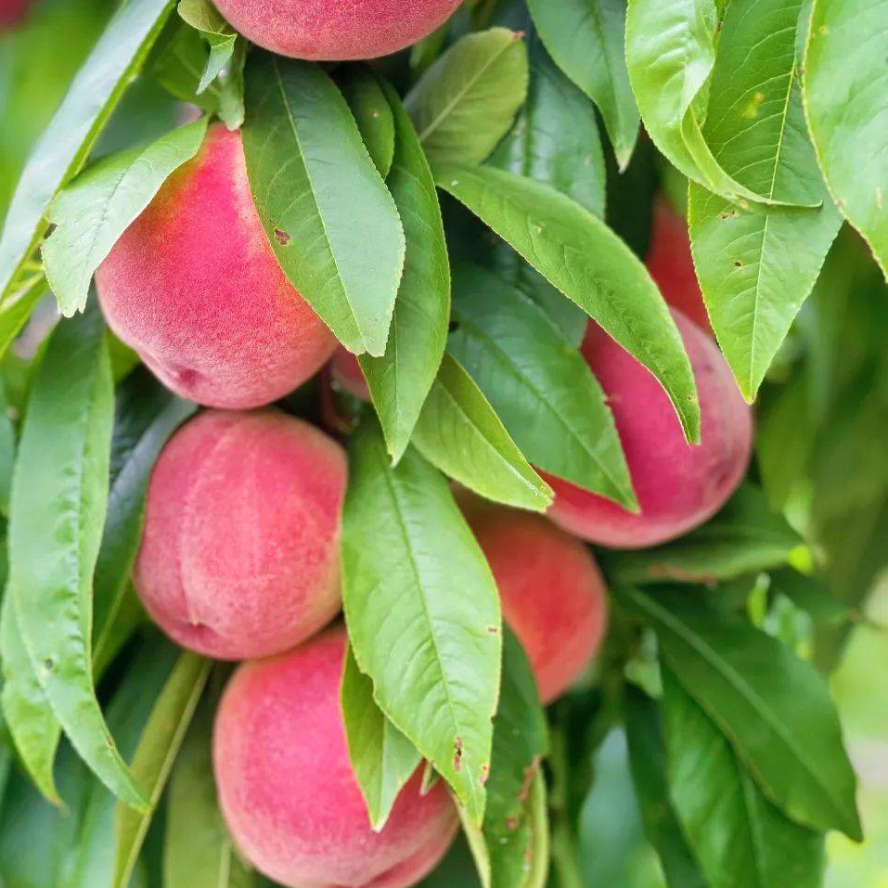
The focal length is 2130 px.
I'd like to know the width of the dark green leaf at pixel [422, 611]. The physical width of the dark green leaf at pixel [422, 611] comes out to 3.6cm.
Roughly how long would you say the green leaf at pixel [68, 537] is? The length of the green leaf at pixel [68, 537] is about 11.8cm.
